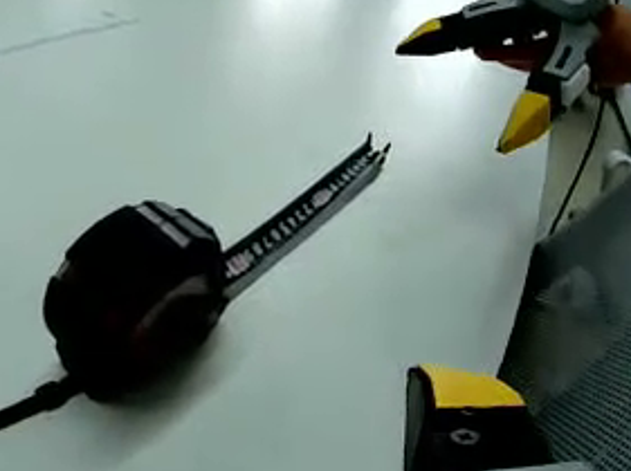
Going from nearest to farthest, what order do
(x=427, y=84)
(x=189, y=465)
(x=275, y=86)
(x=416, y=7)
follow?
1. (x=189, y=465)
2. (x=275, y=86)
3. (x=427, y=84)
4. (x=416, y=7)

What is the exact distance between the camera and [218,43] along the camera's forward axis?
1.936ft

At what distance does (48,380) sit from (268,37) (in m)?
0.59

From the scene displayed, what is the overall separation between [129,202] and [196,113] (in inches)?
5.99

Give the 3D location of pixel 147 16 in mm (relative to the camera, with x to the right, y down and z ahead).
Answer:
(-242, -327, 622)

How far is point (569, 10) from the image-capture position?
29.1 cm

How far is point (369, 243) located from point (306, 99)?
22.9cm

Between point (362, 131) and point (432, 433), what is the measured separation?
1.413ft

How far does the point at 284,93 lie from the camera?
20.51 inches

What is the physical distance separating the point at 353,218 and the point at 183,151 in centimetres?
15.2

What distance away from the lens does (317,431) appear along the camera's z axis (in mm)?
237

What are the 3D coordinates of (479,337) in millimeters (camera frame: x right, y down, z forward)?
(118, 73, 316)

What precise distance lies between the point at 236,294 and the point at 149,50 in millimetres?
387

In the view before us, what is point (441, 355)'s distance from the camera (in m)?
0.30

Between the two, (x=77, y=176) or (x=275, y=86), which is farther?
(x=275, y=86)

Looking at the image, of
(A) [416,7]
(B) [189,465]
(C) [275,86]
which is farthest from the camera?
(A) [416,7]

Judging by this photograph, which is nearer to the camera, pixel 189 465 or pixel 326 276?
pixel 189 465

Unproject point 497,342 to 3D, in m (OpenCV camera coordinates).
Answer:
(0.132, 0.078, 0.316)

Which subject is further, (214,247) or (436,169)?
(436,169)

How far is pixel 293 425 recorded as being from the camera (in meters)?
0.24

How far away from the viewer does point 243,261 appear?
0.975ft

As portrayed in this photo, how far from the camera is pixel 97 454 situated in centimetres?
19.0

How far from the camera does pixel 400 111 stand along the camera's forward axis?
1.864 feet
